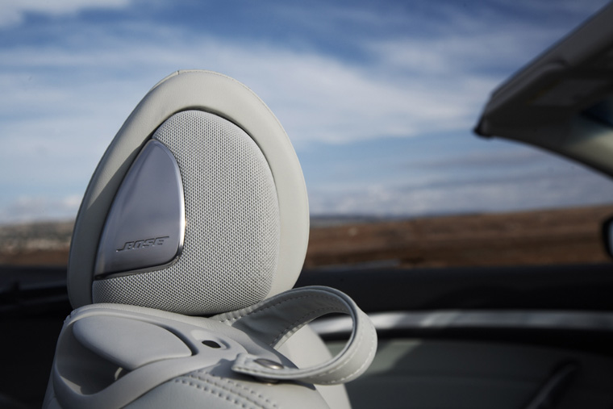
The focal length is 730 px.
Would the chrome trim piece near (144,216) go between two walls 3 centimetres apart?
no

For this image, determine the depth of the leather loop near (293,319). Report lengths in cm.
67.3

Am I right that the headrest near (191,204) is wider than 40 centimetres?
no

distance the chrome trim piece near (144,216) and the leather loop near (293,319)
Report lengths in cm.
16.4

